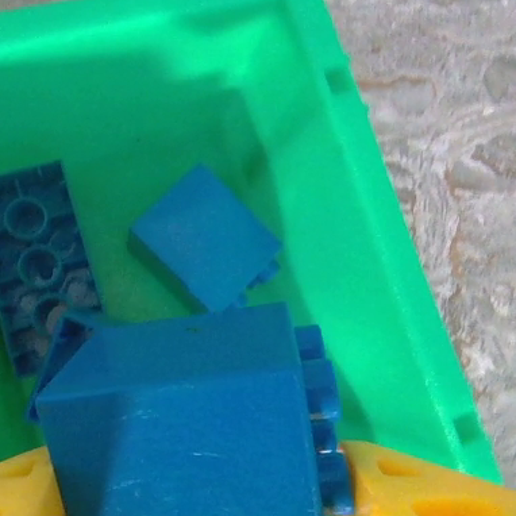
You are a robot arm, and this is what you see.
Operator: To centre the teal-green container near (354, 180) in a zoomed-in view, which direction should the image itself be dragged, right or left?
Robot: Left.
Operator: After exchanging the two side halves of this picture, would the left half contain the part of the teal-green container near (354, 180)?
Robot: Yes.
